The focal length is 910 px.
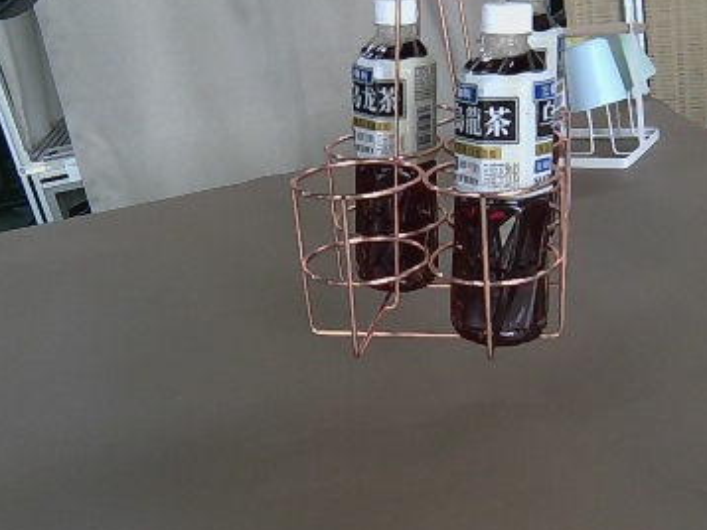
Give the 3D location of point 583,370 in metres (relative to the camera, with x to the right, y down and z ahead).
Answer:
(0.195, 0.090, 0.762)

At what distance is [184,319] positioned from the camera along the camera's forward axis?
1032 millimetres

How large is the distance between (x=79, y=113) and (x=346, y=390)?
145.8 centimetres

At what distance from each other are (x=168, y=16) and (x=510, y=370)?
1459mm

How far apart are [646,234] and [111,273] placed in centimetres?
67.9

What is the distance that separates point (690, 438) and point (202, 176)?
1.603 m

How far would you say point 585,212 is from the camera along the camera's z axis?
3.570 ft

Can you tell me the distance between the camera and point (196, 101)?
2053mm

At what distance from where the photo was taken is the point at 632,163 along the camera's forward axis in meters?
1.209

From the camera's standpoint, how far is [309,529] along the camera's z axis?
2.109ft

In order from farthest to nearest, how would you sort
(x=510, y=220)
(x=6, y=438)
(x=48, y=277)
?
1. (x=48, y=277)
2. (x=6, y=438)
3. (x=510, y=220)

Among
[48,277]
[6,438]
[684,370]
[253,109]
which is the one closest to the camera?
[684,370]

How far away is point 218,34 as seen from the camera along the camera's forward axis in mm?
2011

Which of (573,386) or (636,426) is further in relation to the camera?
(573,386)

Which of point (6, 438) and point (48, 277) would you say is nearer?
point (6, 438)

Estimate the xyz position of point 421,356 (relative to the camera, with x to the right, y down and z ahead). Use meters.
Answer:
(0.063, 0.085, 0.841)

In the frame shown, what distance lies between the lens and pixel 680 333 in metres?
0.787

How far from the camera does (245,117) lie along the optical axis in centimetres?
206.7

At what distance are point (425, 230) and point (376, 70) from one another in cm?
10.5

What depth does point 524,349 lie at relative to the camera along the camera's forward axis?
818 mm

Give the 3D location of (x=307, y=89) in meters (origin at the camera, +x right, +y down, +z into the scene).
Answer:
(-0.102, -0.388, 2.055)

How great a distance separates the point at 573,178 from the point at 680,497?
66.8 centimetres

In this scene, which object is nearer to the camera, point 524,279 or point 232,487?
point 524,279
